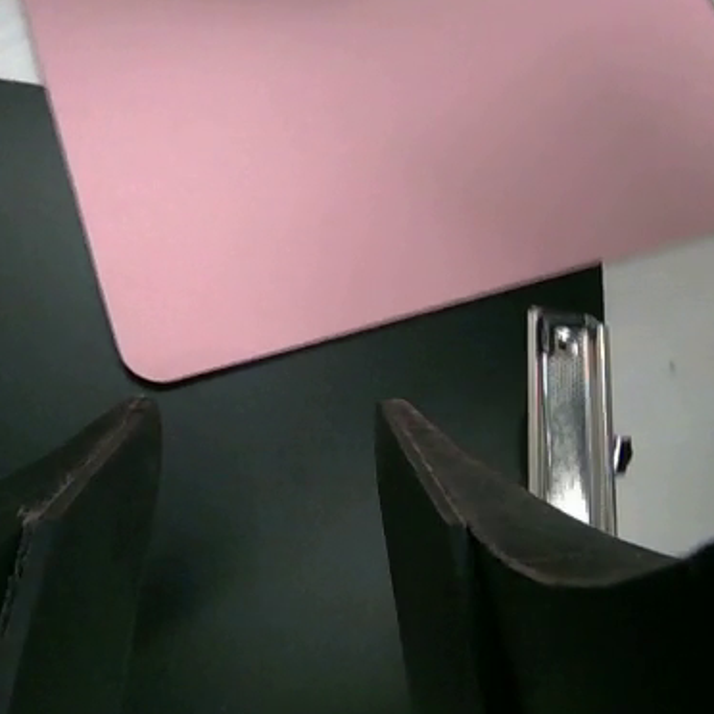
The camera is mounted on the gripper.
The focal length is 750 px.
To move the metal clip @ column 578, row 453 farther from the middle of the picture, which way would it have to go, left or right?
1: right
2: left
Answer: 1
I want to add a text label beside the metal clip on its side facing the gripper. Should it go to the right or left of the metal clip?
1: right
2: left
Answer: 2
